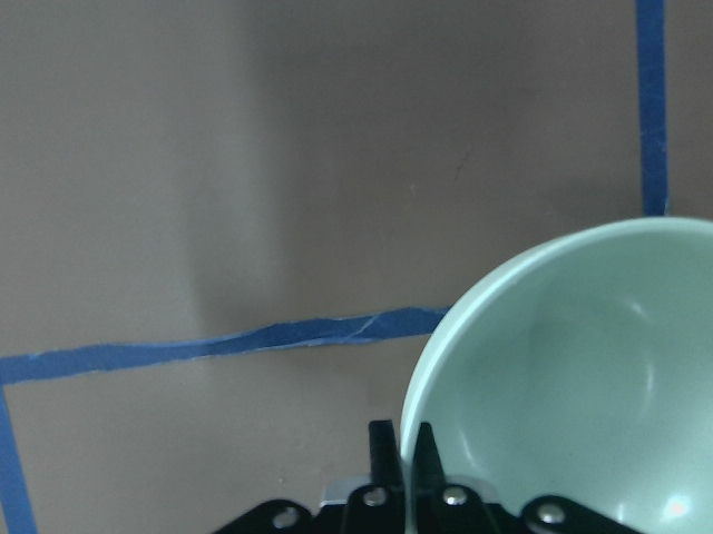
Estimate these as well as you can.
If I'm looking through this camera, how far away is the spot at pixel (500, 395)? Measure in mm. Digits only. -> 182
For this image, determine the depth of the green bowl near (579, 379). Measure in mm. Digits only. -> 184
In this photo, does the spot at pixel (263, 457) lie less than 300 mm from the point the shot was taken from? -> Yes.
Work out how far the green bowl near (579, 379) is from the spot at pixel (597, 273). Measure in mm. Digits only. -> 42
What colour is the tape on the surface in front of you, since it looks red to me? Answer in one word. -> Blue
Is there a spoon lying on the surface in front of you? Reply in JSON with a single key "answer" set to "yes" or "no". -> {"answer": "no"}
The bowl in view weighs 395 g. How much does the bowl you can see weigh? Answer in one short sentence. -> The bowl weighs 395 g.
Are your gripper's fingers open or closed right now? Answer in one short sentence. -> My gripper is nearly closed, with its fingers on either side of the bowl's rim.
